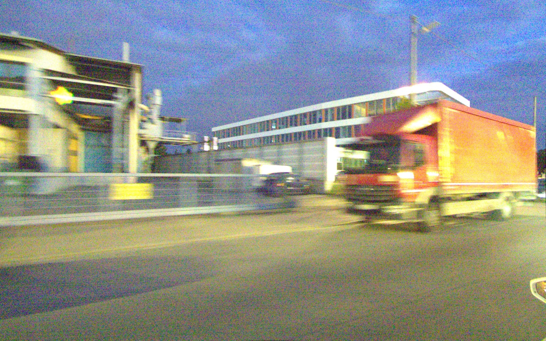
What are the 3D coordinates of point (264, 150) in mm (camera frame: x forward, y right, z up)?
(26015, -1039, 1947)

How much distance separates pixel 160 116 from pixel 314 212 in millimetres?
29193

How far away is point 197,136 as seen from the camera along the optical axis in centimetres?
3461

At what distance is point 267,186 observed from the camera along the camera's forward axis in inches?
423

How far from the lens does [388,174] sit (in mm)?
7359

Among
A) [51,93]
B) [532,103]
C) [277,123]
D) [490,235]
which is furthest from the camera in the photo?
[277,123]

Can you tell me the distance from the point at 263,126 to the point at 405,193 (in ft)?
222

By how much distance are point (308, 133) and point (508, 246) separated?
5661 centimetres

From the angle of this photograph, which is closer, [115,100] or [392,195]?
[392,195]

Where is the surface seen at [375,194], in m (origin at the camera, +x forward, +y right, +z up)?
(7.68, 2.75, -0.58)

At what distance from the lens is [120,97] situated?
739 inches

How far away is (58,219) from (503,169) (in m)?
14.3

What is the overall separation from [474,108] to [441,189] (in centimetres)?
310

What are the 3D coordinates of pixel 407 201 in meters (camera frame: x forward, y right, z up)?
(7.15, 3.38, -0.71)

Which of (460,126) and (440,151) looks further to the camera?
(460,126)

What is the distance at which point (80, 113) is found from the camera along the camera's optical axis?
25.3m

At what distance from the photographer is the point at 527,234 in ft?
24.2

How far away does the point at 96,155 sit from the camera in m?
28.7

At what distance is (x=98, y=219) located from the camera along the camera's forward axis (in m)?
7.93

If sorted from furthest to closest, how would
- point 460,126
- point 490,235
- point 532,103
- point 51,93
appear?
point 532,103
point 51,93
point 460,126
point 490,235

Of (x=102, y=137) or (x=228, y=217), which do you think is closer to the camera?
(x=228, y=217)

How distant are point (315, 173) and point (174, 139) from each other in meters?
19.9

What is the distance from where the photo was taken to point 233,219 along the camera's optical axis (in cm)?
910
